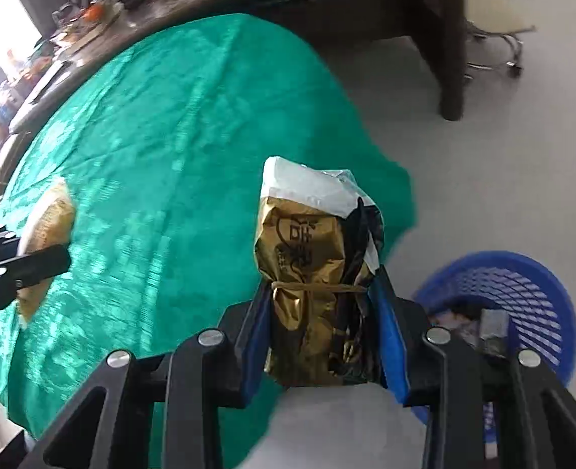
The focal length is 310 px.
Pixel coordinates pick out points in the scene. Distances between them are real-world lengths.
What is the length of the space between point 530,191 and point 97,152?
2.882 feet

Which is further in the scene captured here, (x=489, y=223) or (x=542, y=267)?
(x=489, y=223)

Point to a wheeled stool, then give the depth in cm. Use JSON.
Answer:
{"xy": [494, 22], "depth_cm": 56.4}

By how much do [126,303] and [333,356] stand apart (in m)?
0.19

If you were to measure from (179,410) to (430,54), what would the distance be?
2.983ft

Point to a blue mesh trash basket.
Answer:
(524, 290)

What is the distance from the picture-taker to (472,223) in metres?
0.60

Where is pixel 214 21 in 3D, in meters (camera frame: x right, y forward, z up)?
(-0.135, 0.428, 0.354)

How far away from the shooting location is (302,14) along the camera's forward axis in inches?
29.15

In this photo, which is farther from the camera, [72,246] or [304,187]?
[72,246]

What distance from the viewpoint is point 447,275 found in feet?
1.18

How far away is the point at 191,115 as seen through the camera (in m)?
0.31

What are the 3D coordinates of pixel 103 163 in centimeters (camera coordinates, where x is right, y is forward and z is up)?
(-23.3, 33.1, 8.1)

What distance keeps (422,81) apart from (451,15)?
0.35 metres

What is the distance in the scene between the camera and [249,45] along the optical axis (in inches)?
13.54

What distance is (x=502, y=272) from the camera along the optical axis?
0.37m

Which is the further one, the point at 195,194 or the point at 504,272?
the point at 504,272

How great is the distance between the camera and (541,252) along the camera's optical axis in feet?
1.71

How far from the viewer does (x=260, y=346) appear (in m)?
0.09
